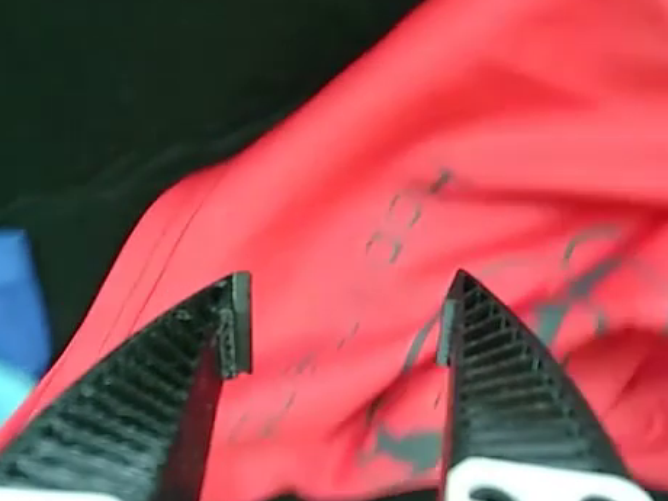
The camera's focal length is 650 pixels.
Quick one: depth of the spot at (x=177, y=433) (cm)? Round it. approximately 9 centimeters
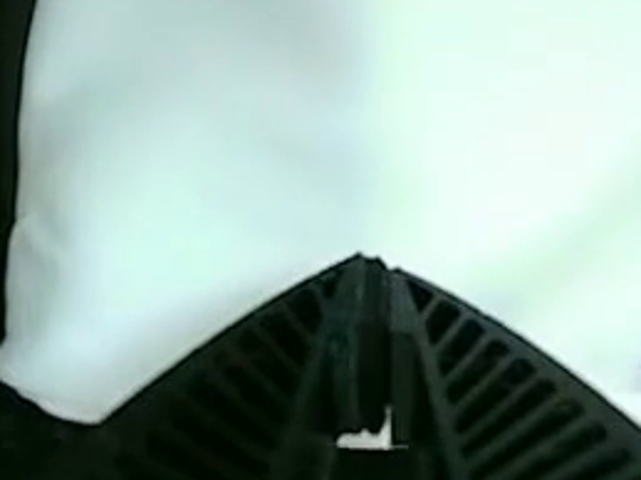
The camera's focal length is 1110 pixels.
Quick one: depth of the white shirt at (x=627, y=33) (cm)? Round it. approximately 14 centimeters
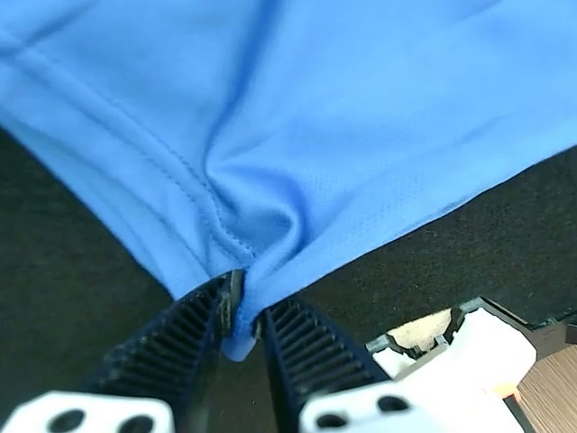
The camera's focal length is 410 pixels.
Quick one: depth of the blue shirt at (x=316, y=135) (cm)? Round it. approximately 15 centimeters
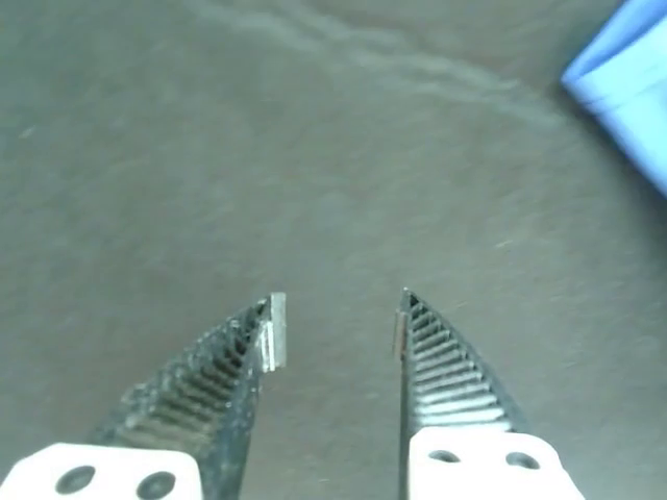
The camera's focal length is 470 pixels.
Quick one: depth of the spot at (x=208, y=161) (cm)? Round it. approximately 23 centimeters
